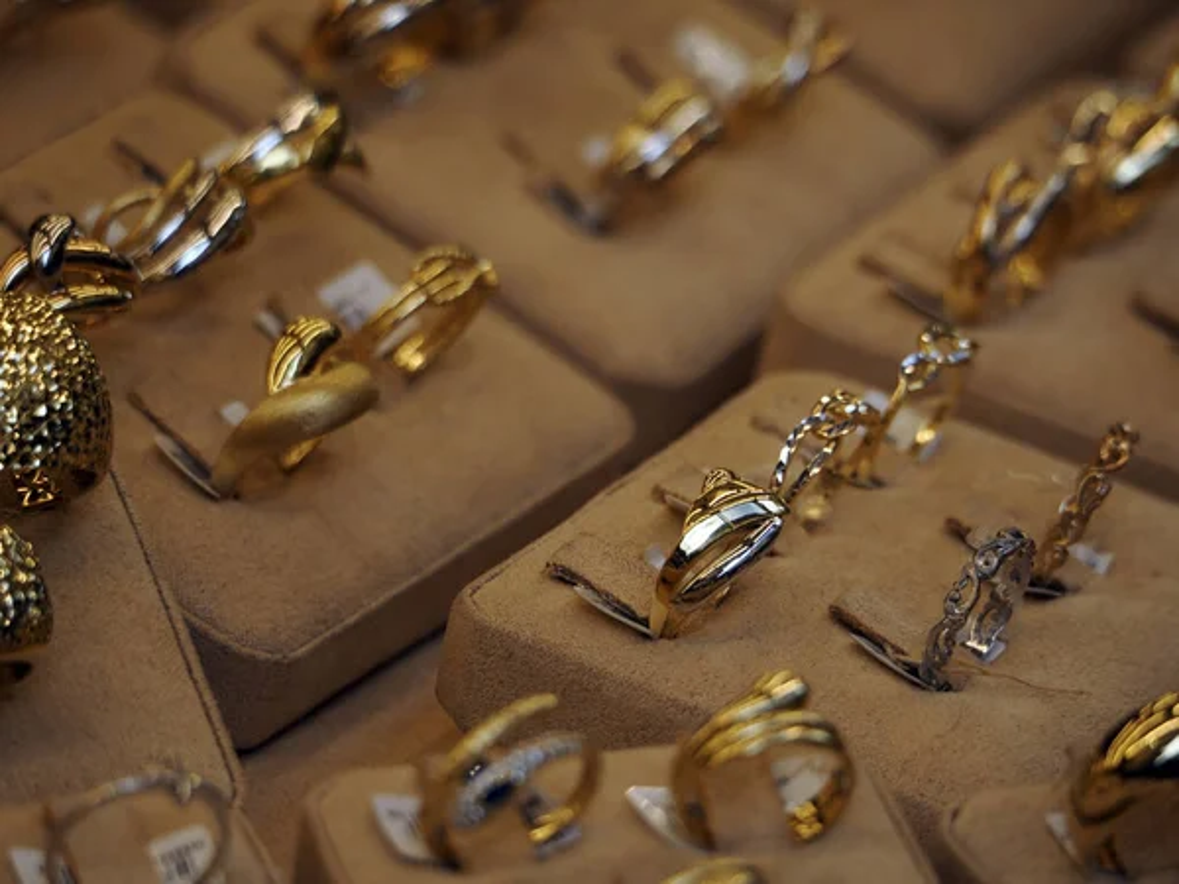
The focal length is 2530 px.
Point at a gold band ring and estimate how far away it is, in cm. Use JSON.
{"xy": [505, 771], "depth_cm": 27.9}
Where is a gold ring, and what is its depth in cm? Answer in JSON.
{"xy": [759, 739], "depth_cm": 28.7}
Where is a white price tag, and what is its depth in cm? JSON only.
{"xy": [356, 293], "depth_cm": 38.7}
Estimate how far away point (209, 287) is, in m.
0.384
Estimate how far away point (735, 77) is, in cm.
45.5
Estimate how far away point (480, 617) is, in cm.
33.0
